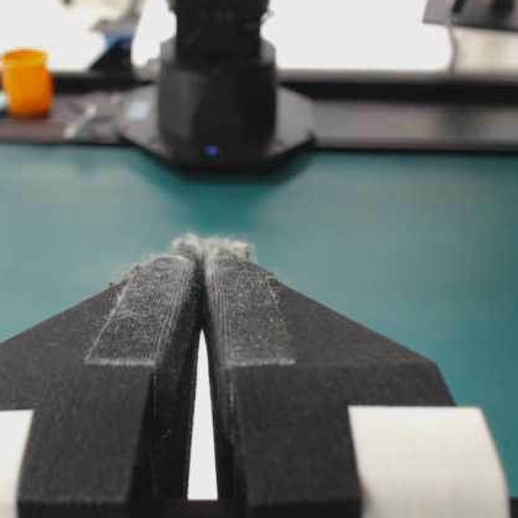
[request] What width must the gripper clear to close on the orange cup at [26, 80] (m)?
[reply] 0.06 m
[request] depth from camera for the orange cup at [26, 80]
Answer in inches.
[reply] 35 in
